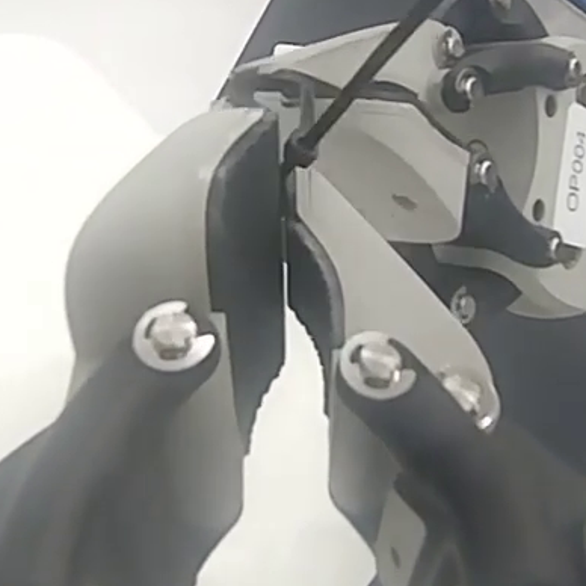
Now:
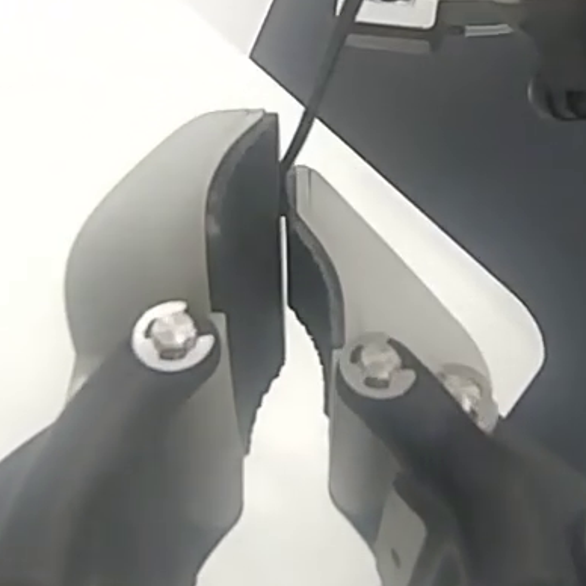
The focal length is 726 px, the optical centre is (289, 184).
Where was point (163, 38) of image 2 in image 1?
[109, 139]
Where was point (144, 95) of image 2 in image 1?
[87, 192]
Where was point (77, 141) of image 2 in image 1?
[21, 232]
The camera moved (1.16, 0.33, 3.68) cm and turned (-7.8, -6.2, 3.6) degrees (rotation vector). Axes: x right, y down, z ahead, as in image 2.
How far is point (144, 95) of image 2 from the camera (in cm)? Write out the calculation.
Match in image 1: (87, 192)
Lens distortion: small
Corrected for the turn = (87, 192) rotated by (7.8, 6.2, -3.6) degrees = (166, 104)
Disparity in x = 166 - 144 = 22 px
Pixels from centre = 166 - 289 = -123 px
Depth = (focal length · move right - pixels from centre · move ahead) / disparity = (726 · 1.16 - (-123) · 3.68) / 22 = (842.16 - (-452.64)) / 22 = 1294.8 / 22 = 58.9 cm
